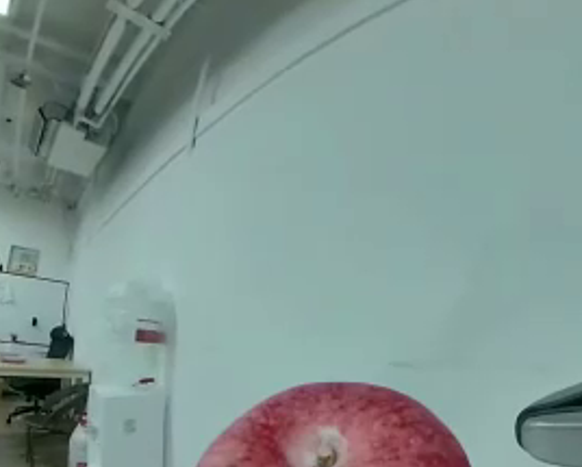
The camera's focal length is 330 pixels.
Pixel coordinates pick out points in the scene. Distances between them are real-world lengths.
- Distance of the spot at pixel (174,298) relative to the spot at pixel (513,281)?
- Just about 139.2 cm.
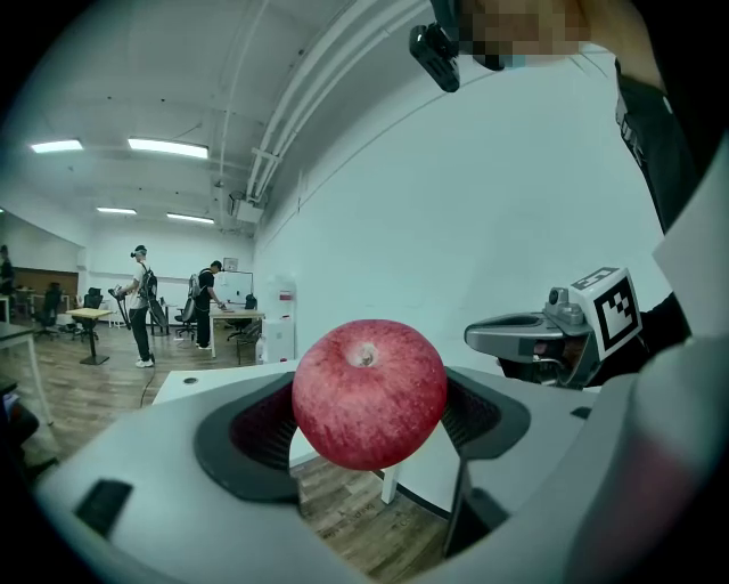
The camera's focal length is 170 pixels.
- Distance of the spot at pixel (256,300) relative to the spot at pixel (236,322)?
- Just about 79.5 cm.
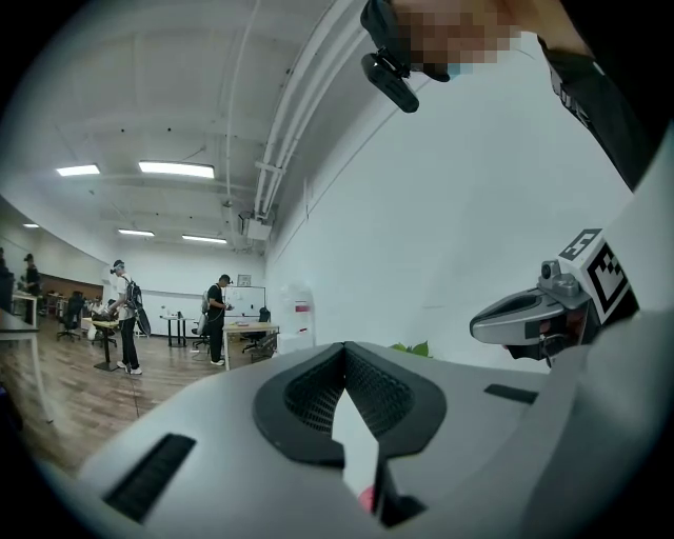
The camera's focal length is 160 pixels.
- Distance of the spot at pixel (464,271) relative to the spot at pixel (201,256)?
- Just about 582.4 cm.
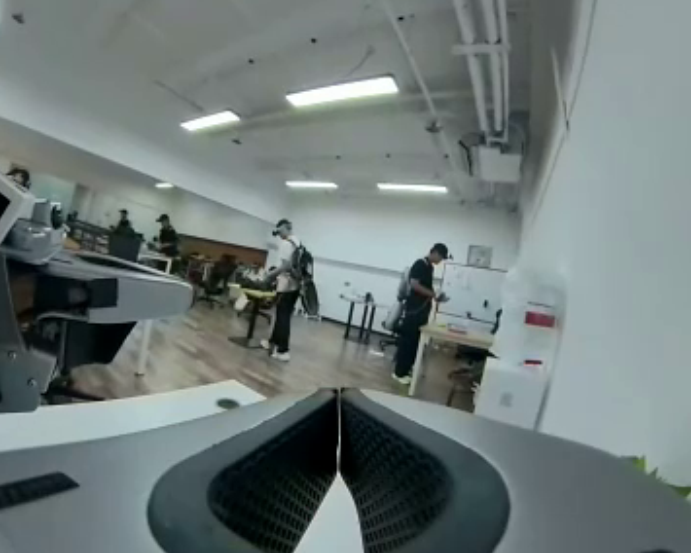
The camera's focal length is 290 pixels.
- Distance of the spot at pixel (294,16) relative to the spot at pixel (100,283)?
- Just about 344.2 cm.
